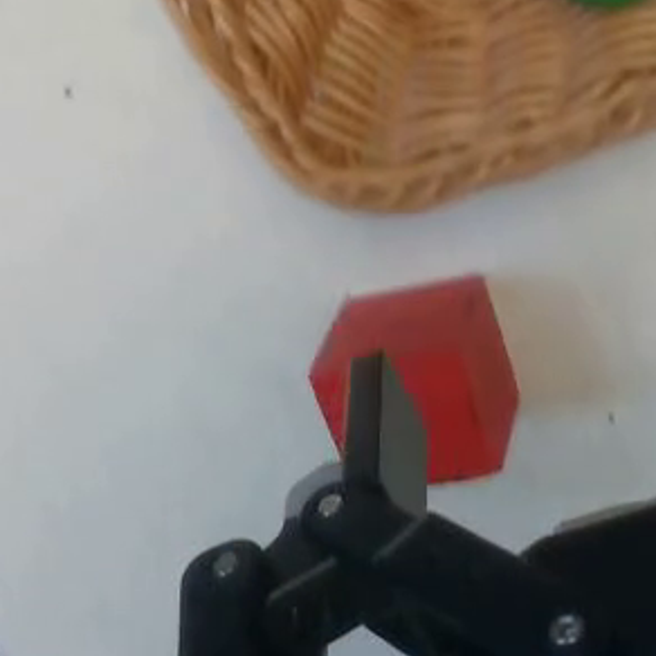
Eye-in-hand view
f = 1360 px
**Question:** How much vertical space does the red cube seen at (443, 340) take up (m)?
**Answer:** about 0.049 m

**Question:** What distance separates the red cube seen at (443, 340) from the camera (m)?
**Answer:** about 0.407 m

